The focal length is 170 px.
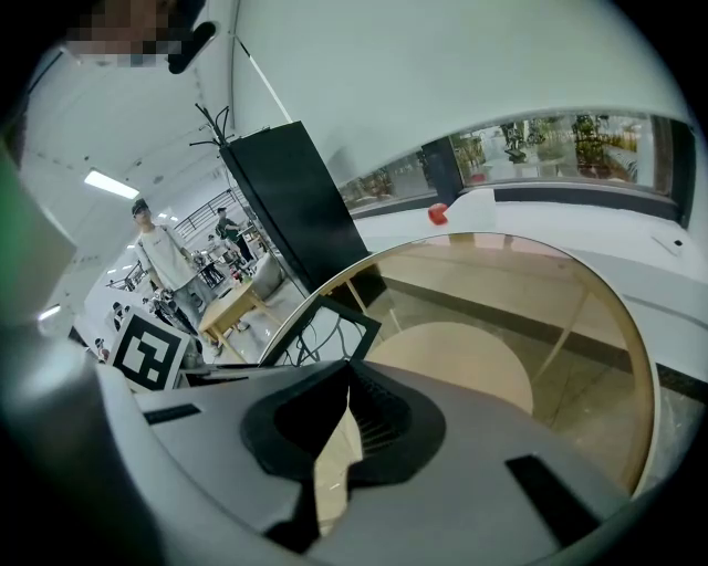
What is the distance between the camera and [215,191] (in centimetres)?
348.3

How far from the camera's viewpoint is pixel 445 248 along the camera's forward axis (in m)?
0.392

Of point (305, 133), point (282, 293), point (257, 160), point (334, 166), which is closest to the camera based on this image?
point (257, 160)

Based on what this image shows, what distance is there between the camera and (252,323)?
1771 mm

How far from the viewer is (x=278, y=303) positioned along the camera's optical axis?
1.791 m

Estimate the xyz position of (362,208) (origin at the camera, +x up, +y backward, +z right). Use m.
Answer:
(0.587, -1.296, 0.082)

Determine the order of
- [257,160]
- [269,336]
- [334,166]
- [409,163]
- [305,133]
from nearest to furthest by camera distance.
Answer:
[257,160]
[305,133]
[409,163]
[334,166]
[269,336]

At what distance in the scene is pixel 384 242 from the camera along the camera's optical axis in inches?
30.31

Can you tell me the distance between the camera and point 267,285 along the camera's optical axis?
6.725ft

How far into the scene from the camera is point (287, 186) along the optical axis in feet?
2.067

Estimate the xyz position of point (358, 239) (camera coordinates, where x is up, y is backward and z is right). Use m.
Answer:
(0.221, -0.882, 0.036)

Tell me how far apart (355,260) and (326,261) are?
0.561 ft

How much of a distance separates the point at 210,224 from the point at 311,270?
4.958 meters

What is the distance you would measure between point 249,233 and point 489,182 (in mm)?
4297

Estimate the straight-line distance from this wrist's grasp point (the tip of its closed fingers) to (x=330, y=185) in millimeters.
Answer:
814

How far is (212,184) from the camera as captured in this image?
3357mm

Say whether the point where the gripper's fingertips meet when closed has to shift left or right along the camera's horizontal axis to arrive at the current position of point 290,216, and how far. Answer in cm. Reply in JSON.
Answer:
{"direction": "left", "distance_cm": 25.8}

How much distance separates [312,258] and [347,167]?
23.37 inches

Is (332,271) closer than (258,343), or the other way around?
(332,271)

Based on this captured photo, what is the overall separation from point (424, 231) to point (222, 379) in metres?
0.676

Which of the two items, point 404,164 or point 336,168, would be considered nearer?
point 404,164

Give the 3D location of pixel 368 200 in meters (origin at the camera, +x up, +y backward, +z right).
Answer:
(0.648, -1.276, 0.136)

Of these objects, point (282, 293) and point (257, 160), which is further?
point (282, 293)

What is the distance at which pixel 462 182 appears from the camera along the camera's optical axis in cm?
61.5

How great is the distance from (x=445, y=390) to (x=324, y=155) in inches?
49.43

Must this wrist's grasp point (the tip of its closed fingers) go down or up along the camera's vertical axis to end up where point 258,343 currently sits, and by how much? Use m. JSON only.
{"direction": "down", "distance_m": 0.542}

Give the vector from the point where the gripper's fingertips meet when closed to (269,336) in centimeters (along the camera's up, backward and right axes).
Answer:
(-46.3, -128.4, -74.9)
